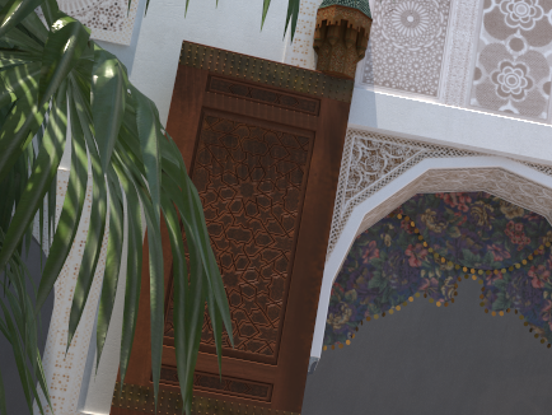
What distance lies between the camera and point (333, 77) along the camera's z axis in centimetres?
377

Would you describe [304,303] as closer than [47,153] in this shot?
No

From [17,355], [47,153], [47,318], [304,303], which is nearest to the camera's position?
[47,153]

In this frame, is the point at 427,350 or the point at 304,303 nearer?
the point at 304,303

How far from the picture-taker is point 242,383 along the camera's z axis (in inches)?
135

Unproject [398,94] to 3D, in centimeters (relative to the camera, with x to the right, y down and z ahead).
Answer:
(42, -38, 385)

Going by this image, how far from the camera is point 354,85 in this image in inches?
152

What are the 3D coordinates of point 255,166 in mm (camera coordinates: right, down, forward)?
(-65, -129, 3649)

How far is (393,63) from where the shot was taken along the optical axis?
3.88 m

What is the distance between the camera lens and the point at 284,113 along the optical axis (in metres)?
3.71

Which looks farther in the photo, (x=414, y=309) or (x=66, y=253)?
(x=414, y=309)

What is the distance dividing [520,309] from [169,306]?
1284mm

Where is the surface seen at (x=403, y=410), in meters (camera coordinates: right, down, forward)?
(0.73, 1.16, 6.28)

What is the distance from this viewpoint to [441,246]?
3973 mm

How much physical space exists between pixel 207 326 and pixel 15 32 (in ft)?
3.97

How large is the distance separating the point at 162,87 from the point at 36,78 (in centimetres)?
112

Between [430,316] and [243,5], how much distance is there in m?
3.02

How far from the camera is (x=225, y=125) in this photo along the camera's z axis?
3.68m

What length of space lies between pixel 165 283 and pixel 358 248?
31.3 inches

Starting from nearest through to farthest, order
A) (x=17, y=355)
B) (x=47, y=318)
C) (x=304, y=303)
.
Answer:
(x=17, y=355) → (x=304, y=303) → (x=47, y=318)

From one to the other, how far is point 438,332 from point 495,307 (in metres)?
2.53

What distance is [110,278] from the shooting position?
2.86 meters

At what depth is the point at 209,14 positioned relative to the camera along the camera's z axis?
3.91m
